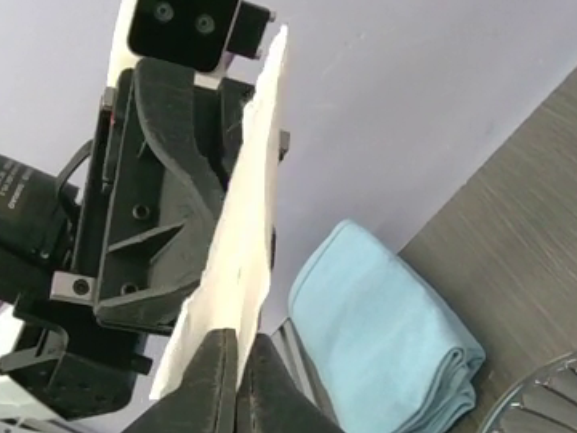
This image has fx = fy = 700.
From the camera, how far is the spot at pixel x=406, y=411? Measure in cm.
53.3 cm
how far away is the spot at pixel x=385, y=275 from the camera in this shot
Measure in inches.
25.6 in
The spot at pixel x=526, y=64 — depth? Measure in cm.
76.4 cm
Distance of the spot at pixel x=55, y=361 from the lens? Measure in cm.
35.6 cm
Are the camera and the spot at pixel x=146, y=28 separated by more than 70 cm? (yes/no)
no
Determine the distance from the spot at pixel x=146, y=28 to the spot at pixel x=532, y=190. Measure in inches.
18.2 in
